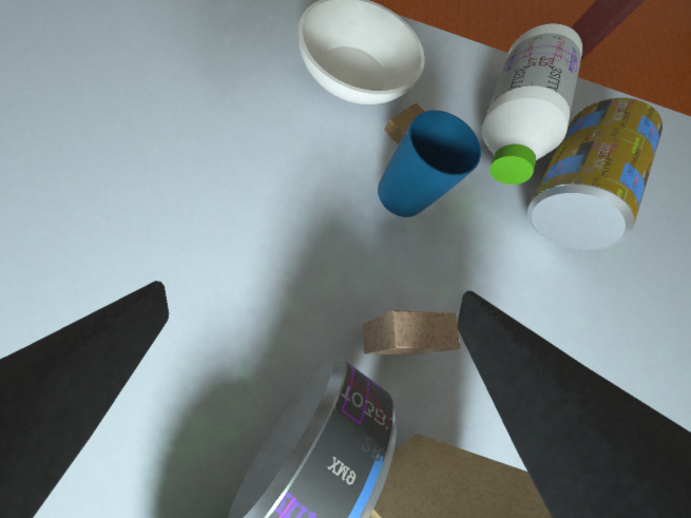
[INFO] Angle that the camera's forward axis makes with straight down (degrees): 24
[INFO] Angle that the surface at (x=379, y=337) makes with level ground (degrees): 90
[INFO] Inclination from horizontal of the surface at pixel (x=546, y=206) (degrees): 90
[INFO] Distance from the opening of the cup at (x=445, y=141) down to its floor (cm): 6
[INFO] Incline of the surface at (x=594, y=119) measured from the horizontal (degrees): 59
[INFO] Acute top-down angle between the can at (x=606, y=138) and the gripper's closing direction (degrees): 56
